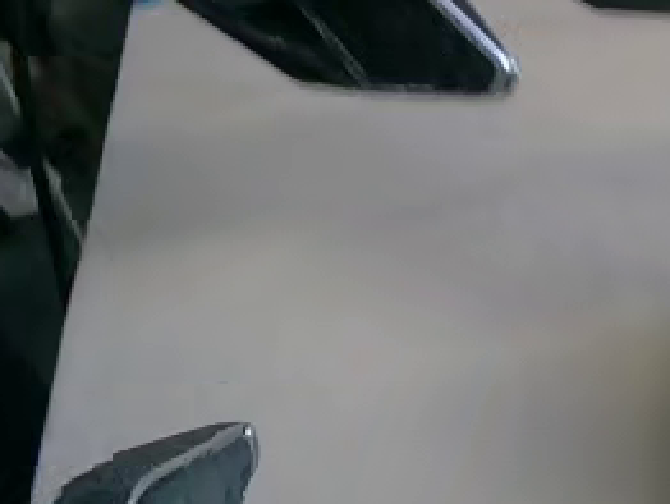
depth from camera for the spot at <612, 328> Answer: 20cm
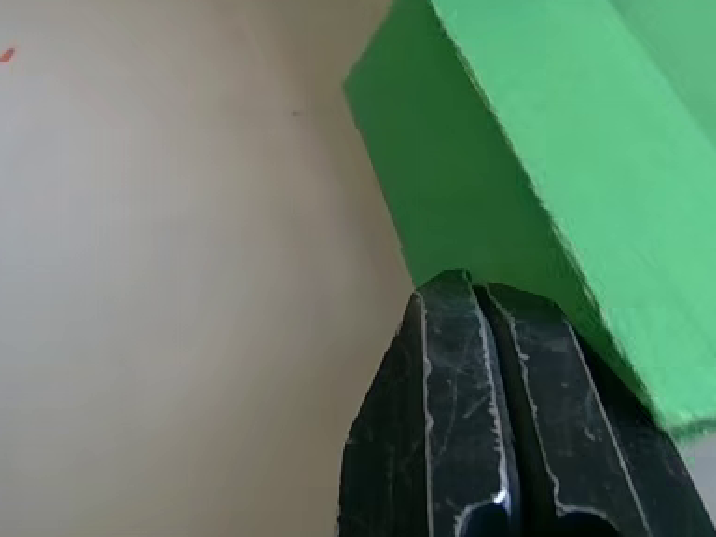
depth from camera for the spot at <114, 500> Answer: 10cm
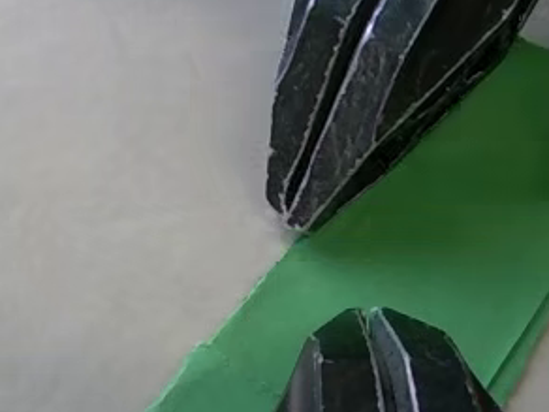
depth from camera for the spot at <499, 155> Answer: 12cm
